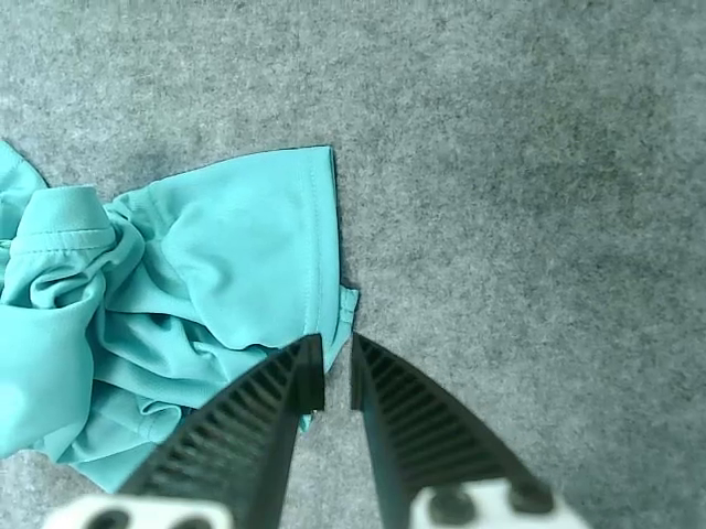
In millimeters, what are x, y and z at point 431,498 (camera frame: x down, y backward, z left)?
(35, -75, -12)

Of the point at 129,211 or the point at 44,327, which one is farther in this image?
the point at 129,211

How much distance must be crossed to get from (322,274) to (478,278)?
0.260ft

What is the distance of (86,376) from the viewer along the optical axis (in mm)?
232

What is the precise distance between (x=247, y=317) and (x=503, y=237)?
133 millimetres

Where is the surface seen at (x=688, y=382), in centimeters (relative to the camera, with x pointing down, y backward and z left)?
(5.8, -24.6, -16.7)

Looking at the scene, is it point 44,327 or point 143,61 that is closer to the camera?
point 44,327

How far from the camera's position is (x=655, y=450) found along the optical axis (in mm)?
250

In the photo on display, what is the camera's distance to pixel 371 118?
254 millimetres

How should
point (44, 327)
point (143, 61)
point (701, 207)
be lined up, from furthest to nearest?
point (143, 61)
point (701, 207)
point (44, 327)

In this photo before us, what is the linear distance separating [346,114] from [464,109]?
0.194ft

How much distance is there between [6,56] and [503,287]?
0.979 ft

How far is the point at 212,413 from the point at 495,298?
18.4 cm

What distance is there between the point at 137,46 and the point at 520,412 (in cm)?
27.8

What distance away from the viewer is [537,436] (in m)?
0.26

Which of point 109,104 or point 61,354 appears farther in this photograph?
point 109,104

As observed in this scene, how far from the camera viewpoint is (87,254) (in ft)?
0.71

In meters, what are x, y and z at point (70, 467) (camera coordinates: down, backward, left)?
(0.116, -0.286, 0.161)

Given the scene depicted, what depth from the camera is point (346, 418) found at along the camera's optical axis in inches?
10.49

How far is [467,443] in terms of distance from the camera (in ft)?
0.29

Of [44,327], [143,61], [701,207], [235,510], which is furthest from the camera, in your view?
[143,61]

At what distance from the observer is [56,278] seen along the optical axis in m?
0.21

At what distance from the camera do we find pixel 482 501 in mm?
73
